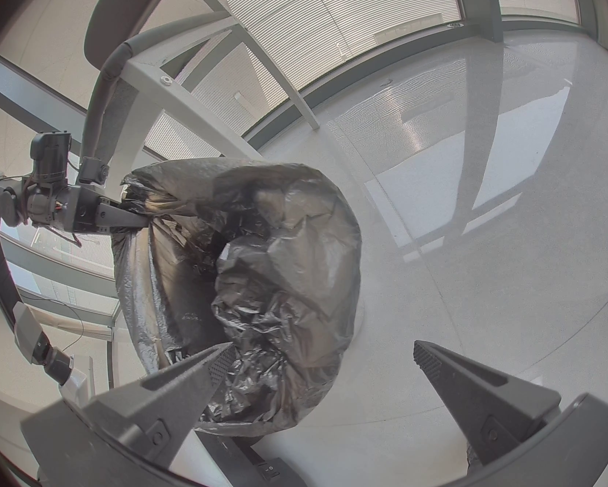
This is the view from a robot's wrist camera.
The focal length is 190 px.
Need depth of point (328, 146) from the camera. 51.0 centimeters.
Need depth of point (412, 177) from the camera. 33.9 centimeters.
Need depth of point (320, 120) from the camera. 58.3 centimeters.
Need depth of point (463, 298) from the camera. 22.6 centimeters.
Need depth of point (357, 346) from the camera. 29.8 centimeters.
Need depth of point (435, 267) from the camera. 26.7 centimeters.
